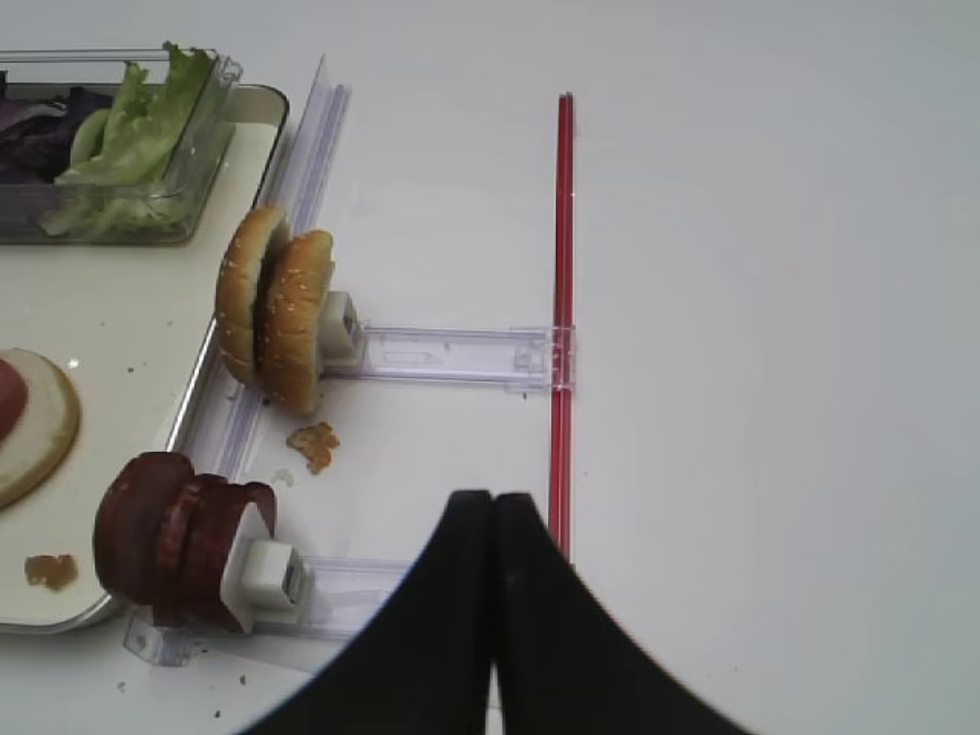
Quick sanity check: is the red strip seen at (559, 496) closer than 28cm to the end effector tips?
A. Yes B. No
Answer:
A.
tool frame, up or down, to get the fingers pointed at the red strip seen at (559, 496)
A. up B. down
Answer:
B.
